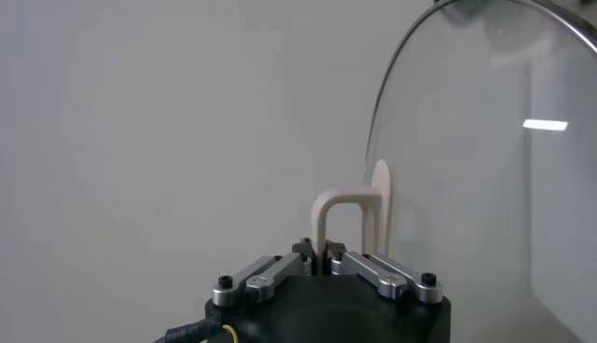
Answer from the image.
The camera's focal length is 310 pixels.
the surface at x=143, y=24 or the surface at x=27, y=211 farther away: surface at x=27, y=211
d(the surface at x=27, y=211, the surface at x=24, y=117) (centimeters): 20.9
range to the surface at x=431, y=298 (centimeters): 15.4
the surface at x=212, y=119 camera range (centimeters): 60.8
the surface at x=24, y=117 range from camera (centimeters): 63.8
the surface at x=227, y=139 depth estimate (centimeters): 61.4
